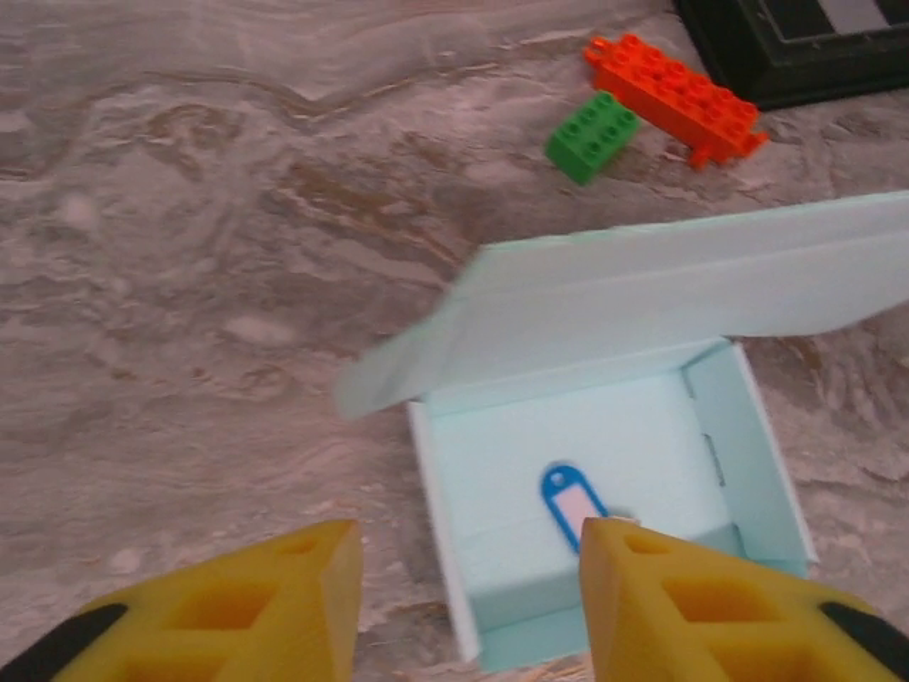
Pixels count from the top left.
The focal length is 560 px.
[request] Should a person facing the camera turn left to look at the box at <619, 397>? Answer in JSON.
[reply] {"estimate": "yes"}
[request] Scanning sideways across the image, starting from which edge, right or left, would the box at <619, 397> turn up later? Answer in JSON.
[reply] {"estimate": "left"}
